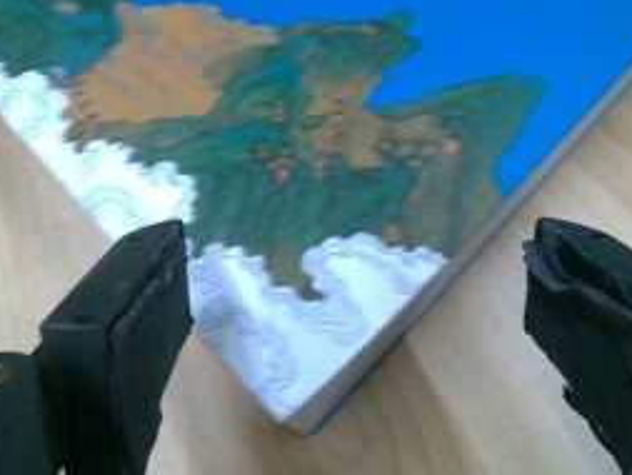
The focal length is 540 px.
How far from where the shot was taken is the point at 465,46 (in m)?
0.135

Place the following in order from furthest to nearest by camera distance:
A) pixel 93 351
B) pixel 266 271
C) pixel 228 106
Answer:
pixel 228 106 → pixel 266 271 → pixel 93 351

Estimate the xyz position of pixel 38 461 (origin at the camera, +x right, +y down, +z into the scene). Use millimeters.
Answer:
(-26, 21, 52)

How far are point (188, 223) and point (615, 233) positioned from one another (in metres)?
0.114

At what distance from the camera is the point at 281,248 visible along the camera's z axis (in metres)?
0.113

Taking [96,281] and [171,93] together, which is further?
[171,93]

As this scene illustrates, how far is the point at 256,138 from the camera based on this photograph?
12.7 cm

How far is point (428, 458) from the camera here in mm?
126

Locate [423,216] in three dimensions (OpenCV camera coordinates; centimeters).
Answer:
(2.3, -0.5, 11.5)

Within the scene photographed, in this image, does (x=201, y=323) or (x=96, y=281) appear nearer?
(x=96, y=281)

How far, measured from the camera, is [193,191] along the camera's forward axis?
0.121 m

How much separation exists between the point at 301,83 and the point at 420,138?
0.033 metres

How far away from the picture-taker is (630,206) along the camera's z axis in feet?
0.498

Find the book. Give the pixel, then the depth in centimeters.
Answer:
[308,103], 13.1 centimeters

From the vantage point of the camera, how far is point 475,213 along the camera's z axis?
0.115 m

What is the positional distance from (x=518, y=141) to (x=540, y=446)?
0.229 feet

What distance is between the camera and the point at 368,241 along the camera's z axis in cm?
11.3
